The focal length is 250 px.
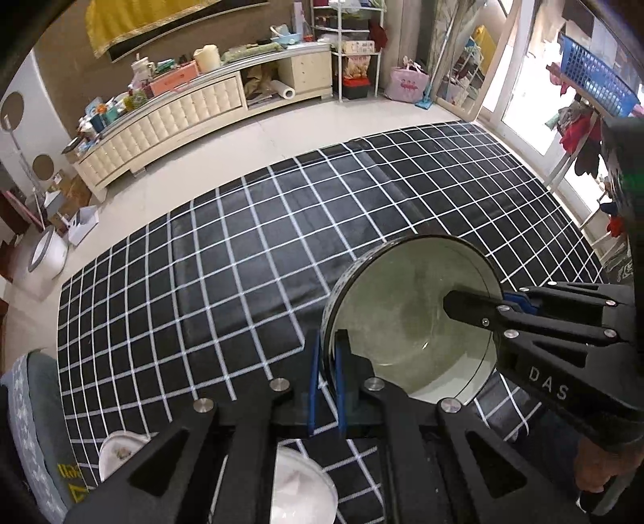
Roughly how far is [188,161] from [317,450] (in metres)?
1.443

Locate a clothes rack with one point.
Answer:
(575, 155)

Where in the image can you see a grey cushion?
(36,401)

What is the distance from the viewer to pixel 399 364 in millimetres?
143

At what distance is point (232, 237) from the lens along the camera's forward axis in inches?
13.50

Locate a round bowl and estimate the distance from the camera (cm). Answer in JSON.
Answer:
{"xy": [406, 318], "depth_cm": 14.3}

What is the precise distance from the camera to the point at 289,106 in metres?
1.366

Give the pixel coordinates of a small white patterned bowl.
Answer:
(116,455)

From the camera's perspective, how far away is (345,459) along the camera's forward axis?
0.207m

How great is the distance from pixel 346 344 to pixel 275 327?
192 millimetres

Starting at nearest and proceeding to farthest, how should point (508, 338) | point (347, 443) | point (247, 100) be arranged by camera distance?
1. point (508, 338)
2. point (347, 443)
3. point (247, 100)

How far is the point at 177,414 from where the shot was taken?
226 millimetres

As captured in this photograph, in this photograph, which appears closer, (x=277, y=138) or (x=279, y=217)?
(x=279, y=217)

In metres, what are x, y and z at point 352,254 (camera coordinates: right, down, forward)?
(0.035, -0.022, 0.323)

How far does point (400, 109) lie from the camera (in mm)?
1344

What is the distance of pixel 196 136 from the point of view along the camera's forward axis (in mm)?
1176

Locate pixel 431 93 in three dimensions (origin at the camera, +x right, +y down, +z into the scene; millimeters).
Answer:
(803, -1341, 1390)

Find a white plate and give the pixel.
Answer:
(302, 483)

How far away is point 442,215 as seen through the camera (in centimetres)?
35.1

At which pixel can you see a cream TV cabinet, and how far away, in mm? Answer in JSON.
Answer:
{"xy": [193, 117], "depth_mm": 1069}

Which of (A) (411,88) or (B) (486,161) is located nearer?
(B) (486,161)

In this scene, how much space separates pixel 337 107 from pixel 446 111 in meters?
0.835

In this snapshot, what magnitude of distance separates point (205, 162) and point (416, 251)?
4.370 feet
